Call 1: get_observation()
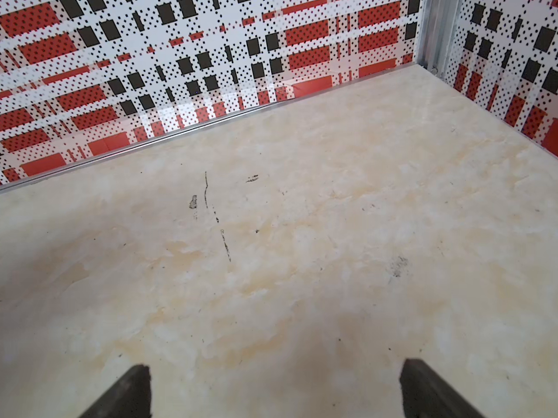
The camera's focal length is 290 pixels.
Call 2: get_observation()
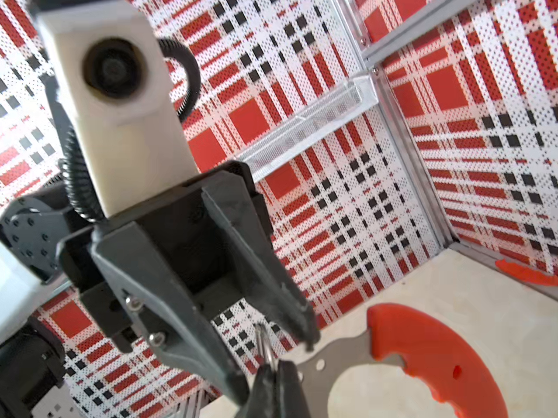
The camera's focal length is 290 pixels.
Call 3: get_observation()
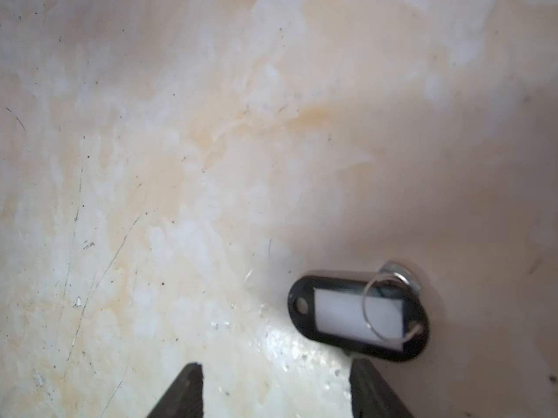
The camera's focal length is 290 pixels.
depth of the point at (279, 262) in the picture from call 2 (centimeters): 12.1
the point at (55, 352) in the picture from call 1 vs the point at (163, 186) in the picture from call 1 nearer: point at (55, 352) in the picture from call 1
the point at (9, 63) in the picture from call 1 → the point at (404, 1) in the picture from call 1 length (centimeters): 57.2
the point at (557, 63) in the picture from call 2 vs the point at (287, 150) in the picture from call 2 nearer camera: point at (557, 63) in the picture from call 2
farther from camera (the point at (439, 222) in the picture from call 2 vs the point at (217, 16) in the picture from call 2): point at (439, 222) in the picture from call 2
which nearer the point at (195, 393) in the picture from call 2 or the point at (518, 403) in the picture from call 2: point at (518, 403) in the picture from call 2
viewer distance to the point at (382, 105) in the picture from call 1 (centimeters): 41.6
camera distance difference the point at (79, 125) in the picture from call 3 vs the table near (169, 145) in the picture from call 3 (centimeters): 4.9
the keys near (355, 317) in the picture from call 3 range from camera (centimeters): 9.9
